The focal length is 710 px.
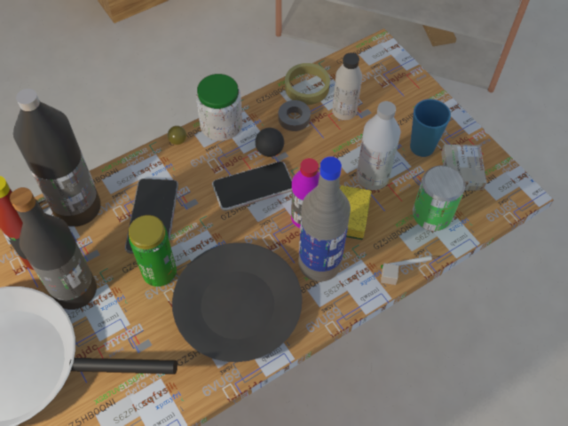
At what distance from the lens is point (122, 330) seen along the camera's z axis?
1.19 m

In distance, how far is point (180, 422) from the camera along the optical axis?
3.646 feet

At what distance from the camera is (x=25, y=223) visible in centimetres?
100.5

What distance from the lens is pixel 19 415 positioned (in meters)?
1.11

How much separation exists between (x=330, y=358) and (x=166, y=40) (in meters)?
1.31

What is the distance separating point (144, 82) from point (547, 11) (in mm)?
1508

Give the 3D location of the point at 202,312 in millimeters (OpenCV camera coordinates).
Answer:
(-138, 170, 1203)

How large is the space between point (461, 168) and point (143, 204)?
60.0 cm

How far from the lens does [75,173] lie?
3.869 ft

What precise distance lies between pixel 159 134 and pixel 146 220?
4.099 feet

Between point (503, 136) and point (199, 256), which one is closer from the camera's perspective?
point (199, 256)

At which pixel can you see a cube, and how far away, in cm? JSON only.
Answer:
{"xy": [390, 273], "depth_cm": 122.0}

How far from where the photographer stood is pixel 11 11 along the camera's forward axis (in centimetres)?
261.9

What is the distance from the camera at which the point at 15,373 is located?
1146 millimetres

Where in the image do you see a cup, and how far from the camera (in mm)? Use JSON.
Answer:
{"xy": [424, 134], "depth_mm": 1310}

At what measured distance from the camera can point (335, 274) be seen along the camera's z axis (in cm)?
123.7

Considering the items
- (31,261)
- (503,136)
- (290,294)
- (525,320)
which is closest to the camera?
(31,261)

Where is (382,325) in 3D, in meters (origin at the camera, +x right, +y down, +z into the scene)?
(0.278, 0.316, 1.990)

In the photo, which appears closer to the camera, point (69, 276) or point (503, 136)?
point (69, 276)
